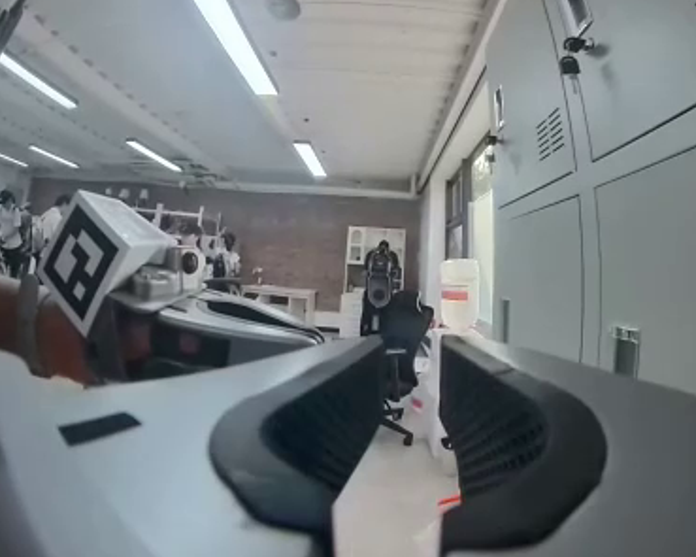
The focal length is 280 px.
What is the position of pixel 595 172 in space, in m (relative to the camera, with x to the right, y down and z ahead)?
(0.266, -0.102, 0.220)

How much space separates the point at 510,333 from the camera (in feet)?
1.52

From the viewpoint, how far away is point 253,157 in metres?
4.37

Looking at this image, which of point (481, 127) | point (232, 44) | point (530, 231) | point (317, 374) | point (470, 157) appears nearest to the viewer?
point (317, 374)

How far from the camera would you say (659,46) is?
0.307 ft

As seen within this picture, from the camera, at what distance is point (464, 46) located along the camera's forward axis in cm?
145.9

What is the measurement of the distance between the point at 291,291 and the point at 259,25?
3.76 m

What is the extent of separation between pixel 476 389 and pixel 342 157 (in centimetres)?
431.9

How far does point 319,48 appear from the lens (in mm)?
1735

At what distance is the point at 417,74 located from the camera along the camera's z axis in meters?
1.90

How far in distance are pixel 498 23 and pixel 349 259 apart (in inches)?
169.24

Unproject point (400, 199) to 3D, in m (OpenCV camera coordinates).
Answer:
(0.854, -1.296, 4.520)

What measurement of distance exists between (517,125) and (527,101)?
0.05 meters

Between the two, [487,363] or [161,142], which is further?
[161,142]

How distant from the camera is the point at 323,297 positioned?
4.81 m

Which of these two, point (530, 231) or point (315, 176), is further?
point (315, 176)

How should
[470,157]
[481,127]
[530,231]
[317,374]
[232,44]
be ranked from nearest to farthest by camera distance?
[317,374], [530,231], [232,44], [481,127], [470,157]

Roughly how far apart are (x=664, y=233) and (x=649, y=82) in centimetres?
13.9

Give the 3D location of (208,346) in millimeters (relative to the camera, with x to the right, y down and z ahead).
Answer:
(-84, 43, 174)

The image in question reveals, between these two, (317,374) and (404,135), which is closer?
(317,374)

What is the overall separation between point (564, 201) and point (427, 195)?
3.88 m

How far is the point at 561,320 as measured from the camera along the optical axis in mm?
309

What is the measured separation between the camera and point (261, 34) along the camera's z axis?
1636 mm
